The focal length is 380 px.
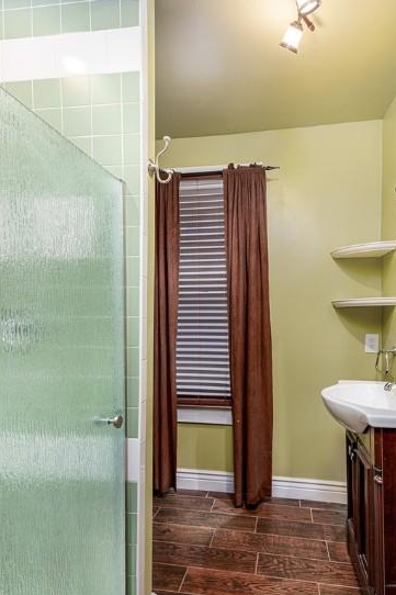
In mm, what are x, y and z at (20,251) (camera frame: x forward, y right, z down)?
(913, -402, -100)

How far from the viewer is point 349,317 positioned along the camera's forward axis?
2.58m

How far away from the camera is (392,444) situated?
1.34m

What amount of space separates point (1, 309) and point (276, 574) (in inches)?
73.0

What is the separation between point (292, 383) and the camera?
104 inches

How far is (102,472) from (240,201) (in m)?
1.97

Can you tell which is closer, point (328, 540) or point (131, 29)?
point (131, 29)

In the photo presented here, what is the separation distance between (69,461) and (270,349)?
172 centimetres

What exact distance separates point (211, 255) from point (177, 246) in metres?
0.26

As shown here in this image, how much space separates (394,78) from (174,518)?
2.93 metres

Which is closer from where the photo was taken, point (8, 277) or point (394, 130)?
point (8, 277)

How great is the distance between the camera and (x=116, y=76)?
4.98ft

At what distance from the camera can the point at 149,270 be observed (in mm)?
1569

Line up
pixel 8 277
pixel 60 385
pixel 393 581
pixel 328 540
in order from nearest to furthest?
pixel 8 277
pixel 60 385
pixel 393 581
pixel 328 540

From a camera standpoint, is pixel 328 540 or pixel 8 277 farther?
pixel 328 540

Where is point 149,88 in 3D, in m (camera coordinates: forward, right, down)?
(1.59, -0.18, -0.82)

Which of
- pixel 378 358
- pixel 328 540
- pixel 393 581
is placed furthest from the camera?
pixel 378 358

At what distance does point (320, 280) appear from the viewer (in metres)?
2.64

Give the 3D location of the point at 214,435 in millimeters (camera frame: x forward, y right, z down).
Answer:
(2762, 127, 1027)

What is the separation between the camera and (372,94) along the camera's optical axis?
91.0 inches

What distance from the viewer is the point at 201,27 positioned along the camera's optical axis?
1855 mm

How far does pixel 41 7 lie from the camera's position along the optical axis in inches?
64.4

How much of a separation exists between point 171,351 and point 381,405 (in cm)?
140
